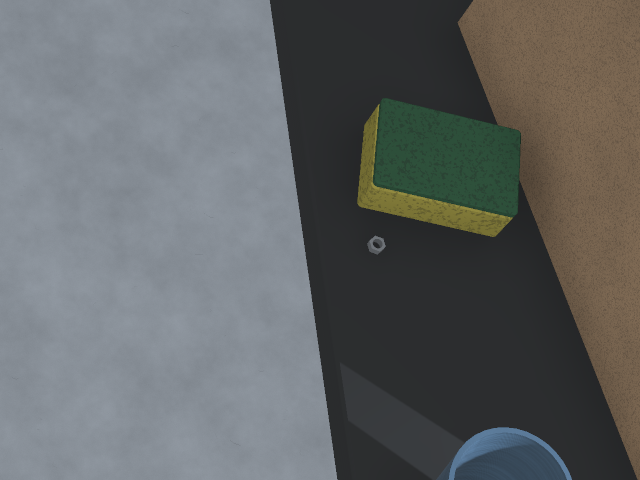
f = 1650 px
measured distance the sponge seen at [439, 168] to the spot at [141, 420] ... 872 millimetres
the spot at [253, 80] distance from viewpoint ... 2058 millimetres
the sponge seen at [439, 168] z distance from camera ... 1042 millimetres
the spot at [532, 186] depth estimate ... 1089 millimetres
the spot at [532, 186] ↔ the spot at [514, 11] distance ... 115 millimetres
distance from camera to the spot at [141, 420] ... 1833 millimetres
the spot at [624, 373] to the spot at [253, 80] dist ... 1101 millimetres
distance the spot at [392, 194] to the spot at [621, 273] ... 150 millimetres
